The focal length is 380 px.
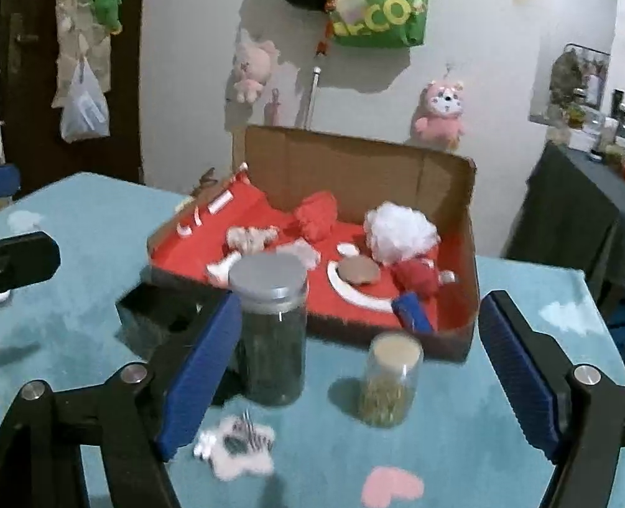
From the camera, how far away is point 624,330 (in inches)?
40.86

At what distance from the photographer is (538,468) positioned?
0.799 ft

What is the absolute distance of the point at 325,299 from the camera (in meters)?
0.44

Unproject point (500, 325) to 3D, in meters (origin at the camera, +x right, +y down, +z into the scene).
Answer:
(0.049, 0.020, 0.092)

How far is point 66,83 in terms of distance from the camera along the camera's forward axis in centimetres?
116.3

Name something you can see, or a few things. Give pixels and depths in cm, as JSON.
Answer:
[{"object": "blue tube", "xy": [414, 312], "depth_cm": 40.1}]

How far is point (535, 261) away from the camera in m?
1.18

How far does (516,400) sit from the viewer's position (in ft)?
0.26

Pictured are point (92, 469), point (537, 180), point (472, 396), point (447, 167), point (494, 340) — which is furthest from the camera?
point (537, 180)

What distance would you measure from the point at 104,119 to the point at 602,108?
193.5 cm

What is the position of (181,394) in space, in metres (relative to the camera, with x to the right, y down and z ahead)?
(-0.029, 0.031, 0.077)

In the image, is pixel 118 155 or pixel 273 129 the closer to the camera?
pixel 273 129

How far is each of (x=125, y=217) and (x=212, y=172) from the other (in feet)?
3.97

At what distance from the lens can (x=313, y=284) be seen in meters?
0.46

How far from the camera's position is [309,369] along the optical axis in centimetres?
35.5

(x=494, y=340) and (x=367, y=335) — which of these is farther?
(x=367, y=335)

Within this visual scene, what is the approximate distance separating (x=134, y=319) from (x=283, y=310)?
0.15m

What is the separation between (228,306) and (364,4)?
1.22m
